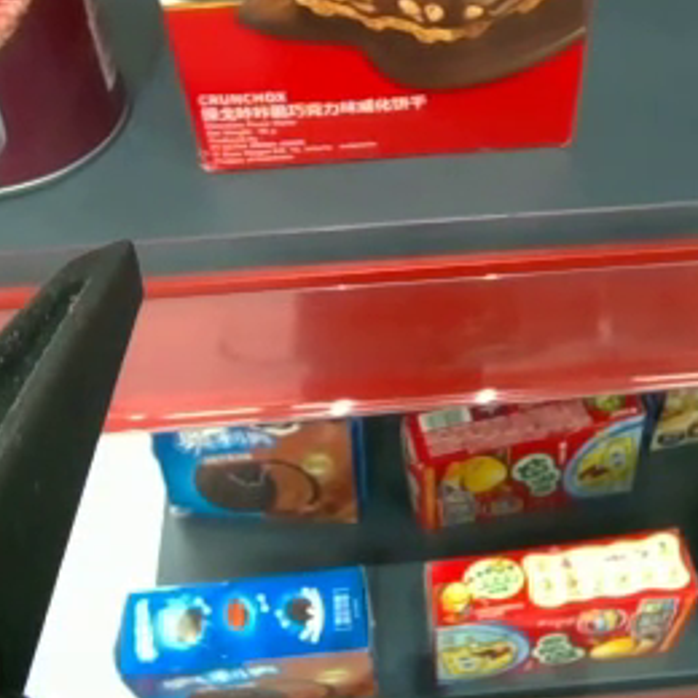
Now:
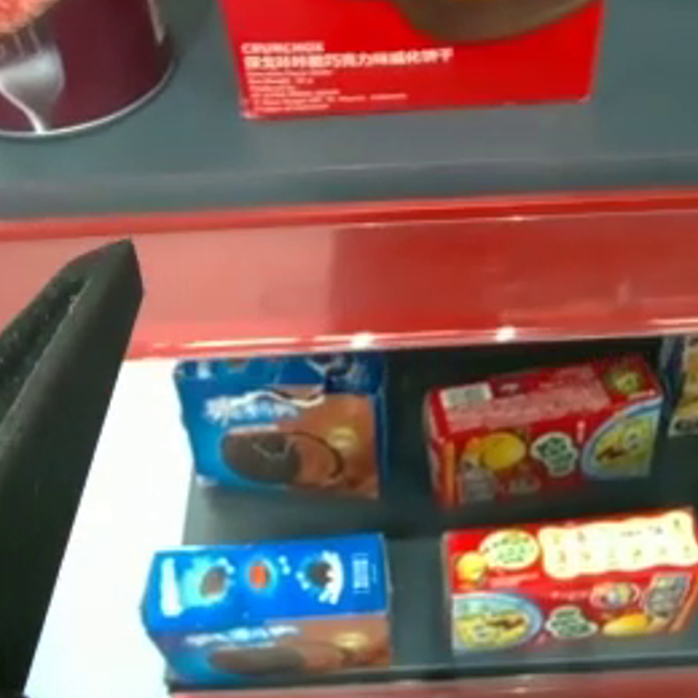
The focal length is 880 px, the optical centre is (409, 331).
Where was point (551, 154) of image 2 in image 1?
[533, 206]
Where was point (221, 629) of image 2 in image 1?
[199, 672]
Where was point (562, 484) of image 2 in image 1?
[544, 503]
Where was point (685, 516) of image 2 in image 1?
[671, 538]
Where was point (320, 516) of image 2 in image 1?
[299, 546]
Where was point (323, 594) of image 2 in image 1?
[303, 632]
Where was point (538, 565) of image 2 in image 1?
[523, 593]
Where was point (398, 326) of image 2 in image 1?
[375, 392]
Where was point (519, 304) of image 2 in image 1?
[499, 364]
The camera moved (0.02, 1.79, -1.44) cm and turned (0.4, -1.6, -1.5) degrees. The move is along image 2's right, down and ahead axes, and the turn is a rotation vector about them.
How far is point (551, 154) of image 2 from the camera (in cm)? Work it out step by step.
In image 1: (533, 206)
Lens distortion: small
With the camera's turn undone = (533, 206) rotated by (-0.4, 1.6, 1.5) degrees = (561, 215)
Disparity in y = 215 - 154 = 61 px
Pixels from centre = 215 - 331 = -116 px
Depth = (focal length * move down - pixels from centre * move ahead) / disparity = (880 * 1.79 - (-116) * (-1.44)) / 61 = (1575.2 - 167.04) / 61 = 1408.16 / 61 = 23.1 cm
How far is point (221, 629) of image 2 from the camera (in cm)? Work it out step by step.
In image 1: (199, 672)
Lens distortion: small
With the camera's turn undone = (199, 672) rotated by (-0.4, 1.6, 1.5) degrees = (215, 672)
Disparity in y = 672 - 629 = 43 px
Pixels from centre = 672 - 331 = 341 px
Depth = (focal length * move down - pixels from centre * move ahead) / disparity = (880 * 1.79 - 341 * (-1.44)) / 43 = (1575.2 - (-491.04)) / 43 = 2066.24 / 43 = 48.1 cm
